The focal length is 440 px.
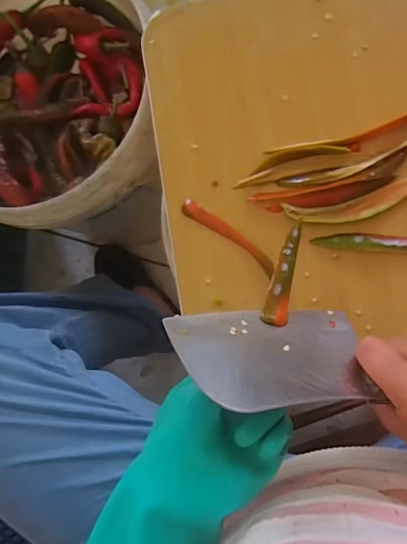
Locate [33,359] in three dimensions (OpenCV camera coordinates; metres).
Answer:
(-0.158, 0.082, 0.423)

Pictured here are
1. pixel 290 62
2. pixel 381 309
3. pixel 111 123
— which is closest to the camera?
pixel 381 309

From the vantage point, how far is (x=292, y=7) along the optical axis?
0.442 meters

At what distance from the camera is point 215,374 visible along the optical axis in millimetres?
262

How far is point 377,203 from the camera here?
401mm

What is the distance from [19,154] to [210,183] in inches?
11.82

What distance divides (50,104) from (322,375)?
1.629 ft

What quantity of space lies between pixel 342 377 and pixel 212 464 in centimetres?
10.0

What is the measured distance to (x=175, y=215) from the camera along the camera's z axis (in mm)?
449

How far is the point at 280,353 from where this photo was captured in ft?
0.945

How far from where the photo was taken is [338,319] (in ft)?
1.074

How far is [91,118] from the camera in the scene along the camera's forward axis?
1.885 ft

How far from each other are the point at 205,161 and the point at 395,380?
283mm

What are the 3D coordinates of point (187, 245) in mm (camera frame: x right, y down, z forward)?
(-15, -26, 446)

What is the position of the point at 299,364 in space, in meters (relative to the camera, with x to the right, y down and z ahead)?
(0.064, 0.061, 0.284)

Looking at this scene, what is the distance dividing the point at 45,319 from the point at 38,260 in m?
0.411

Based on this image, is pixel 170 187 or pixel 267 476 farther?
pixel 170 187

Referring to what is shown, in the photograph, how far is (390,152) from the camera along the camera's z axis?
0.401m

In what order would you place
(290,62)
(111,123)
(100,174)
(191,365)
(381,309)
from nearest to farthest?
1. (191,365)
2. (381,309)
3. (290,62)
4. (100,174)
5. (111,123)

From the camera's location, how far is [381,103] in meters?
0.415

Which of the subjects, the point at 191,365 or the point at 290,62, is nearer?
the point at 191,365

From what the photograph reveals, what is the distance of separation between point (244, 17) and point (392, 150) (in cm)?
20.6

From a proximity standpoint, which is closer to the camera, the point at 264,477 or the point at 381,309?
the point at 264,477
